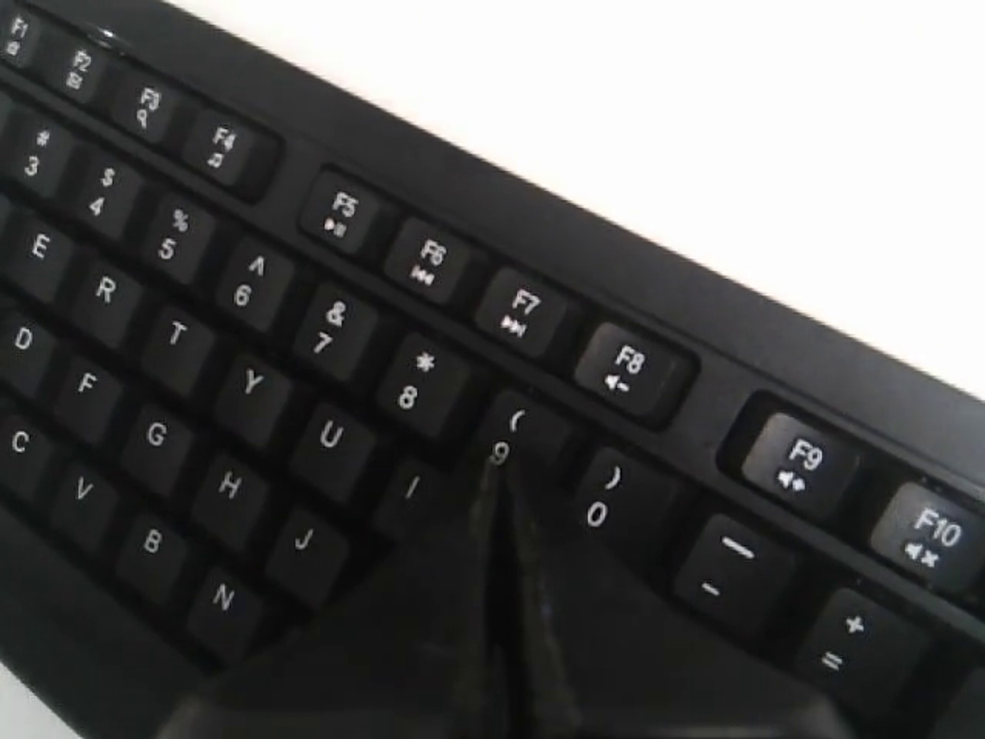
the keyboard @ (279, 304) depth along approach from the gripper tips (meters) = 0.034
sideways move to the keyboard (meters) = 0.041 left
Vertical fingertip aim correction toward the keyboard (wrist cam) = up
